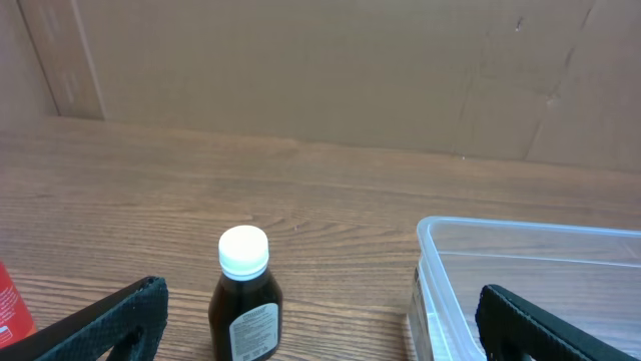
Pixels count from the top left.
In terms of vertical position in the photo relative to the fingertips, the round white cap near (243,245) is further up.
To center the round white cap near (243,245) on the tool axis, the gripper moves 2 inches left and 2 inches down.
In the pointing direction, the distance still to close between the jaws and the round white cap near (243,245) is 3 inches.
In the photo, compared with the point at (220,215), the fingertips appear lower.
